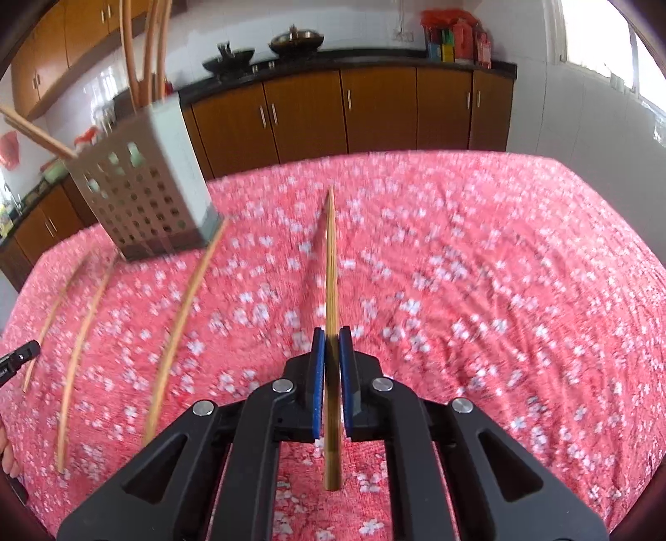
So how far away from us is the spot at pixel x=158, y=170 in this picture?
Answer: 16.2 centimeters
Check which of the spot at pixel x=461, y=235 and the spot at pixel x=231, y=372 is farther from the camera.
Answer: the spot at pixel x=461, y=235
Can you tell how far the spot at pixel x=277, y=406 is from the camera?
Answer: 6.6 centimeters
